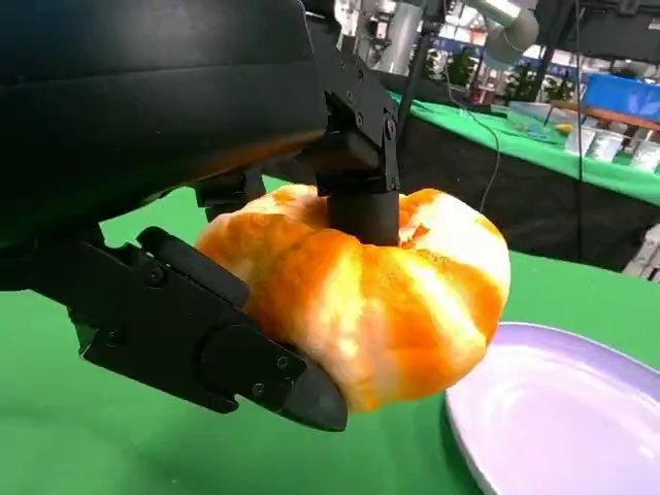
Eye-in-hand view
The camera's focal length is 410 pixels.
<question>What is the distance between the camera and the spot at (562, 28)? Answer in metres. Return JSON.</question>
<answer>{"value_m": 2.076}</answer>
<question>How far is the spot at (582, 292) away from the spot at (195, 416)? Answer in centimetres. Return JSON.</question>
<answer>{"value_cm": 42.8}</answer>
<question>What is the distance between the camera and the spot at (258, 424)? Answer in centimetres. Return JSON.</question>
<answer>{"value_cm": 21.9}</answer>
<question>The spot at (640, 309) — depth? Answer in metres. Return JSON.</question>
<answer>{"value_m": 0.443}</answer>
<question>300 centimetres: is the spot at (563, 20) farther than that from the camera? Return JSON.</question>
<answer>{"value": false}</answer>
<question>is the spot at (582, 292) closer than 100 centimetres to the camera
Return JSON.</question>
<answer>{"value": true}</answer>
